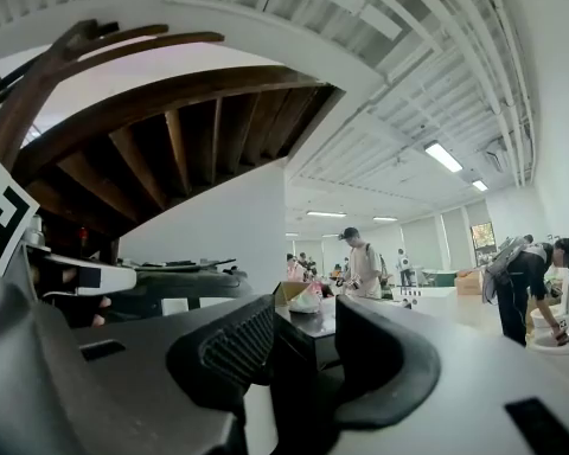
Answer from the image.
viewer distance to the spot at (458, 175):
257 centimetres.
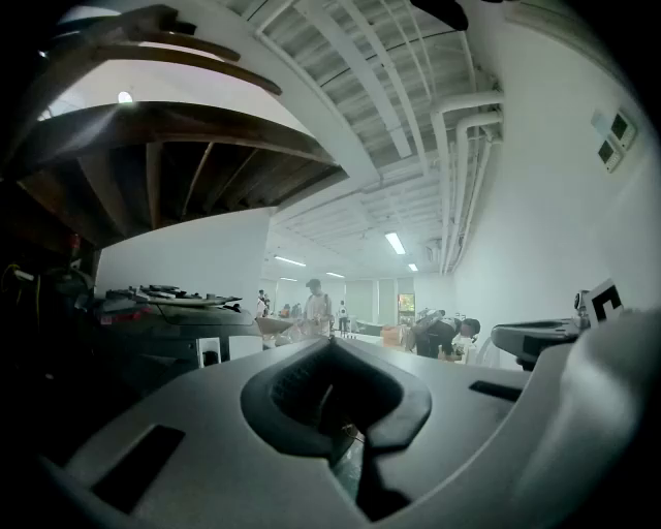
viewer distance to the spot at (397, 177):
147 centimetres.
